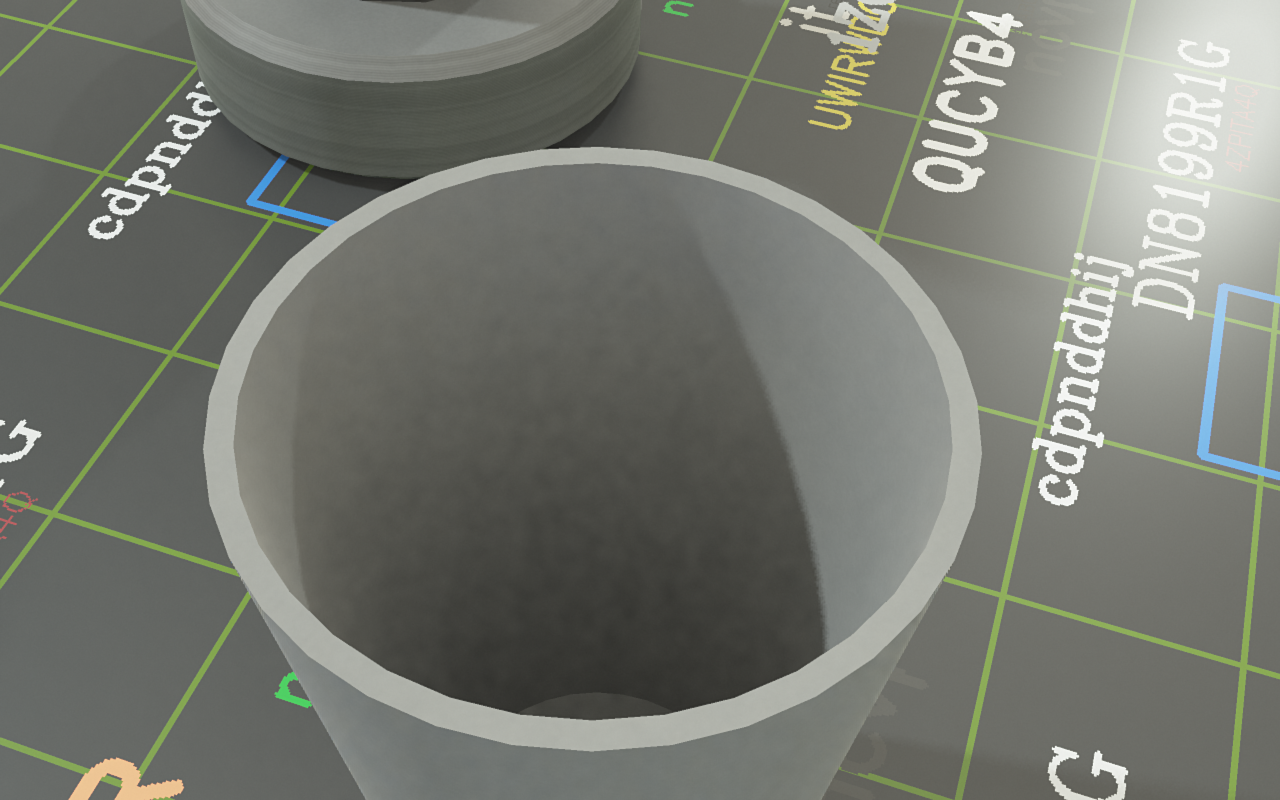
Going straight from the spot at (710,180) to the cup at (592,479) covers 5.7 centimeters.
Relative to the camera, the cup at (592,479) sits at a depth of 21.9 centimeters.
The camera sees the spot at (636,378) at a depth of 20.4 centimeters.
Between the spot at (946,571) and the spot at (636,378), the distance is 7.1 centimeters.
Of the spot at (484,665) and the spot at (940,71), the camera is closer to the spot at (484,665).
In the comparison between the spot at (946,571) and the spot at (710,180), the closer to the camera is the spot at (946,571).
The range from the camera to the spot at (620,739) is 13.1 centimeters.
